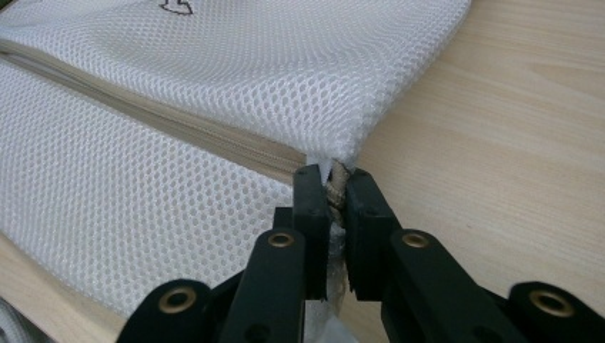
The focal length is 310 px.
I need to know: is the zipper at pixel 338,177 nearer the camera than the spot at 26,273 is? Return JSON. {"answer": true}
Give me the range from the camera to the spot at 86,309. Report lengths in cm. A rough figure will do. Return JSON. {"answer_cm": 15}
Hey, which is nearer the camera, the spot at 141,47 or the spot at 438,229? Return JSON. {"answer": "spot at 438,229"}
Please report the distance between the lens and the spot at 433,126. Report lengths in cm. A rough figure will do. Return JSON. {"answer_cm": 18}
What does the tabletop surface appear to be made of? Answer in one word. Wood
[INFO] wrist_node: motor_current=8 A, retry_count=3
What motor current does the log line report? The log line reports a motor current of 8 A.
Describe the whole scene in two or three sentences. A white mesh fabric item with a beige zipper lies on a light wood-grain tabletop. Black gripper jaws with brass-coloured fasteners close around its corner near the end of the zipper.
